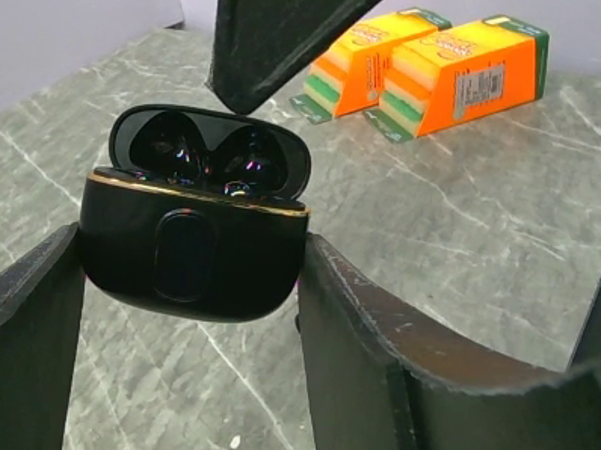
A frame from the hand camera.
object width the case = 5.1 centimeters.
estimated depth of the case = 13.1 centimeters.
